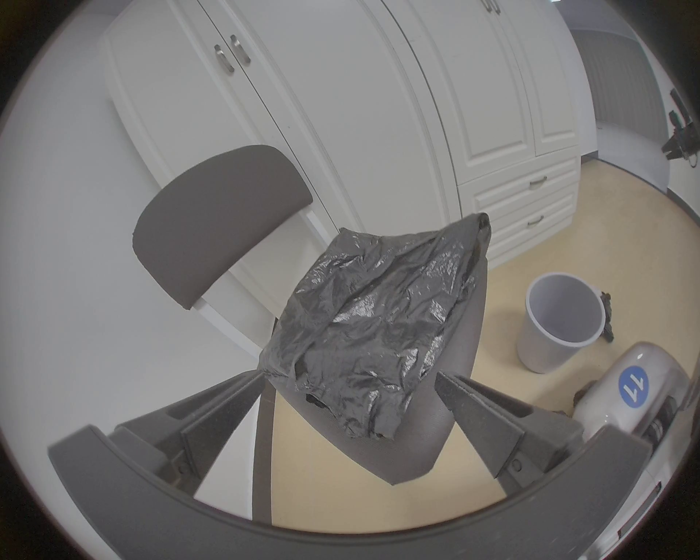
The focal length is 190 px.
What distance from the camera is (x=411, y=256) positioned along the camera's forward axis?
0.269 meters

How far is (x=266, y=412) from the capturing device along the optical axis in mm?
678

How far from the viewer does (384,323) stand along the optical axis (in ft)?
0.641

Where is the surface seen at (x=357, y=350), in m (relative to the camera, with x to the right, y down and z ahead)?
(0.007, 0.061, 0.162)

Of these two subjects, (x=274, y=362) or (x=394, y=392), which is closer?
(x=394, y=392)

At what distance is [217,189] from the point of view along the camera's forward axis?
29.4cm

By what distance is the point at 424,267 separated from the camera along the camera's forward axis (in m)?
0.253

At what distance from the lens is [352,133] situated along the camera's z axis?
0.397 meters

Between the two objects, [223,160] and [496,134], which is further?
[496,134]

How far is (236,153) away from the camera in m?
0.315

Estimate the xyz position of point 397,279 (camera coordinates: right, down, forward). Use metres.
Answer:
(0.062, -0.002, 0.242)

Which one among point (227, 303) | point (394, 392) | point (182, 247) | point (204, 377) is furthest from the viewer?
point (227, 303)

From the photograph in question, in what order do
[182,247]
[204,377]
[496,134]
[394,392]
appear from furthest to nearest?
[204,377]
[496,134]
[182,247]
[394,392]

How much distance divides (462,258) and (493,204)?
514 millimetres

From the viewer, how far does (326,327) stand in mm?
200

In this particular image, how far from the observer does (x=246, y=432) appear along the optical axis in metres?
0.540

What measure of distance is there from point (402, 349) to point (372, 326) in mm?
52

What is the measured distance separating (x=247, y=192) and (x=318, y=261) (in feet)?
0.685

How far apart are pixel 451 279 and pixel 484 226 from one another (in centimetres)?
14.9

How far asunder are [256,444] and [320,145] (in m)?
1.030

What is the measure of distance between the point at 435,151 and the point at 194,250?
24.59 inches

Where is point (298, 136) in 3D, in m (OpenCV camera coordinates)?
(-0.126, -0.360, 0.388)

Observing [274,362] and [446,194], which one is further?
[446,194]
